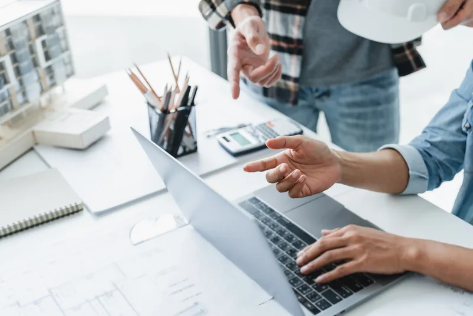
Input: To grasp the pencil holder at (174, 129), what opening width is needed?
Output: 0.09 m
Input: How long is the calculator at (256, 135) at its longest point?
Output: 0.14 m
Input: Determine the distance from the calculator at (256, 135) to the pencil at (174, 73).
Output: 0.19 m
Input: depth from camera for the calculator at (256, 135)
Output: 1.44 m
